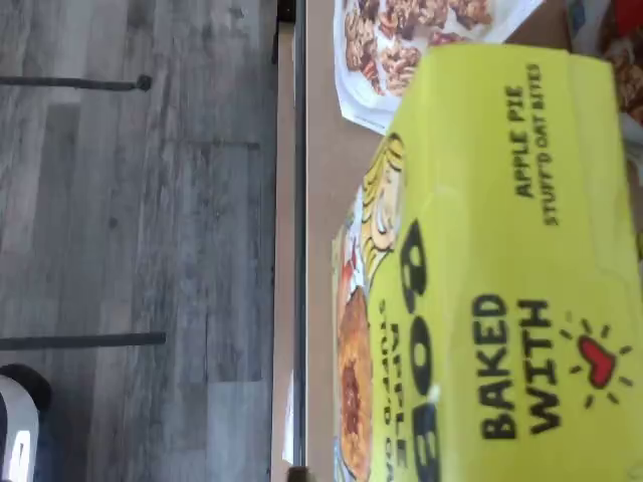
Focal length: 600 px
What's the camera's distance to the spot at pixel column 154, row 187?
41.4 in
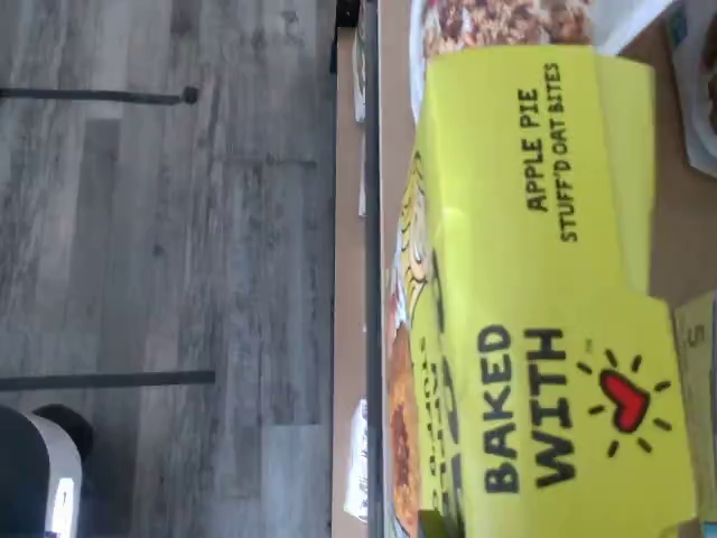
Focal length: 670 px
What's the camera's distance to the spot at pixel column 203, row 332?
39.7 in
